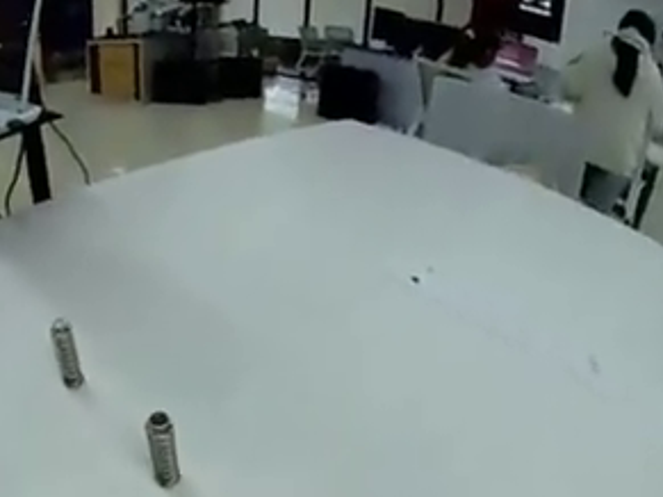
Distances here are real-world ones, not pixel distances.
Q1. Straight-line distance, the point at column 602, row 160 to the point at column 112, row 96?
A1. 482 cm

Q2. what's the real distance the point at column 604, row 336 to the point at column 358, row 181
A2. Roughly 45 cm.

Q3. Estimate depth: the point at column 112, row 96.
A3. That's 490 cm.

